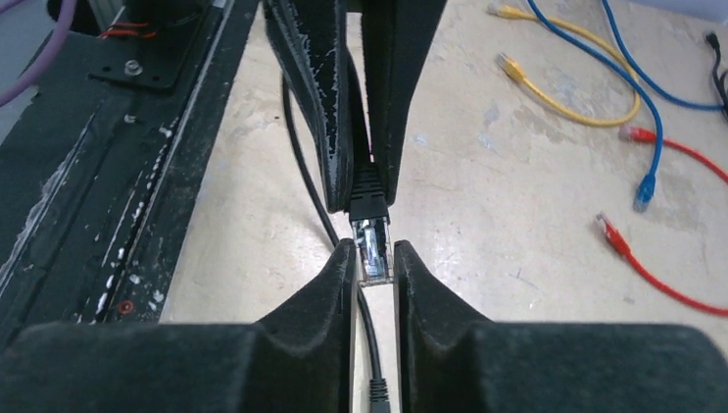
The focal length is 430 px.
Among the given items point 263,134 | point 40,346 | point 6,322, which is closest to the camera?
point 40,346

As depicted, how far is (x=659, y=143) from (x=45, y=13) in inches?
24.64

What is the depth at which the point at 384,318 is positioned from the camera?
31.5cm

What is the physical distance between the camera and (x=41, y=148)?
1.079 feet

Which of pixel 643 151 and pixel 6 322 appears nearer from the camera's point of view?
pixel 6 322

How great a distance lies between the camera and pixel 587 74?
1.648 feet

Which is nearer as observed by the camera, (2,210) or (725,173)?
(2,210)

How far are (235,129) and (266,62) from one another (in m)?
0.09

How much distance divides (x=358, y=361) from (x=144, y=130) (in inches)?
9.97

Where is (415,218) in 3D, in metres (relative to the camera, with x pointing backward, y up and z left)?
(-0.362, -0.010, -0.044)

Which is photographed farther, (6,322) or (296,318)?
(6,322)

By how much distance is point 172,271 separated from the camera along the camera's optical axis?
0.31 meters

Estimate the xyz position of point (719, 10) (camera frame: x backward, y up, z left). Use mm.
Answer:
(-647, 313, -568)

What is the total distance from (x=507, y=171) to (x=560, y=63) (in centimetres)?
20.0

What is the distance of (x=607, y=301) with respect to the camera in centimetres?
35.2

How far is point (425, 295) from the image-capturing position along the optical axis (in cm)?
10.4

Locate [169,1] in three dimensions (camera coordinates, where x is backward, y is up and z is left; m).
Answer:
(-0.387, 0.185, 0.175)

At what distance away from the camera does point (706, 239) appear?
1.327 ft

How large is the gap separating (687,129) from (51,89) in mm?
653

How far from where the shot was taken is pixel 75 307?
11.09 inches

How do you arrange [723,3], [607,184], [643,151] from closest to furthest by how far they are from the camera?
1. [607,184]
2. [643,151]
3. [723,3]

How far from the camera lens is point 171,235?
0.32 m

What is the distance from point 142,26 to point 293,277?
0.914ft
